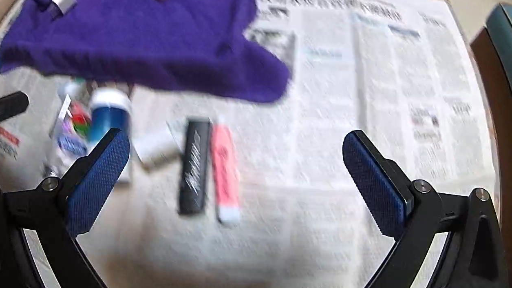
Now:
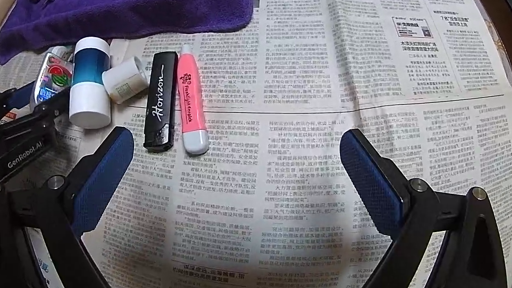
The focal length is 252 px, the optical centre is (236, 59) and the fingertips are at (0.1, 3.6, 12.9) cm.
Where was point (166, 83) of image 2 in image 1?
[201, 154]
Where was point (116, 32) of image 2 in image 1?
[142, 81]
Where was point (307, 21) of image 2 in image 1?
[337, 104]
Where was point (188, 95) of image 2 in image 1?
[223, 169]
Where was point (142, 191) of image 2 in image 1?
[173, 252]
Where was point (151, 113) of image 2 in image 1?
[184, 180]
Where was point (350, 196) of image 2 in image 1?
[355, 262]
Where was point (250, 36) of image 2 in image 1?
[283, 113]
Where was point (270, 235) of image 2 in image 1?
out of view
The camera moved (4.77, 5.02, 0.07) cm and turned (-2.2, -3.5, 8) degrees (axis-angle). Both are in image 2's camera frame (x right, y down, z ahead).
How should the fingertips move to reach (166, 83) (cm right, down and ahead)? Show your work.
Match in image 1: (201, 154)
Lens distortion: small
Corrected for the turn = (201, 154) rotated by (2.2, 3.5, -8) degrees = (230, 145)
Shift in x = 230 - 166 = 64 px
Pixels from centre = 230 - 236 = -6 px
Depth = (focal length * move right - pixels from centre * move ahead) / shift = (252 * 4.77 - (-6) * 0.07) / 64 = (1202.04 - (-0.42)) / 64 = 1202.46 / 64 = 18.8 cm
Right of the camera ≈ -5.4 cm
Down from the camera ≈ 1.8 cm
From the fingertips = (right, down, depth) - fingertips = (-5.4, 1.8, 18.8) - (0.1, 3.6, 12.9) = (-5.5, -1.8, 5.9) cm
Is that point where the fingertips would close? no
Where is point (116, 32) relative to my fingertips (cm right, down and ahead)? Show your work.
Match in image 1: (142, 81)
Lens distortion: too large to triangulate
Depth ≈ 22.7 cm
Right of the camera ≈ -11.7 cm
Down from the camera ≈ -2.7 cm
From the fingertips = (right, down, depth) - fingertips = (-11.7, -2.7, 22.7) - (0.1, 3.6, 12.9) = (-11.8, -6.3, 9.8) cm
Is that point where the fingertips would close? no
